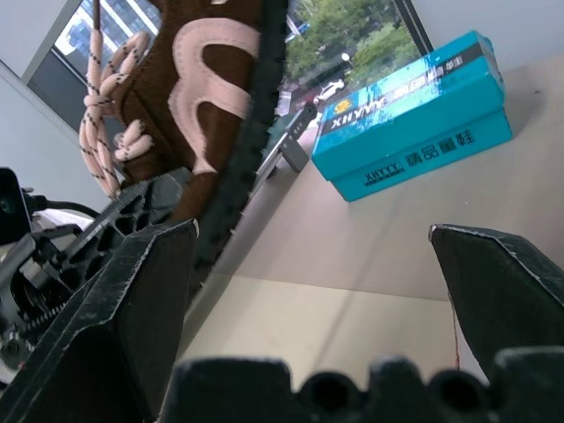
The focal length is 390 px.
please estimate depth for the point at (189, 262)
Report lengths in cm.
9.9 centimetres or so.

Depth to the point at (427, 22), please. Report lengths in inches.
27.6 inches, roughly.

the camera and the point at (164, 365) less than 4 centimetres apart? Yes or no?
no

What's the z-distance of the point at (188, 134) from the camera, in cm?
Close to 13.7 centimetres.

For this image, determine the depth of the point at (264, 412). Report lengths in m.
Approximately 0.046 metres.

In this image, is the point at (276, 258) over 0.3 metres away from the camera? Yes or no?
yes

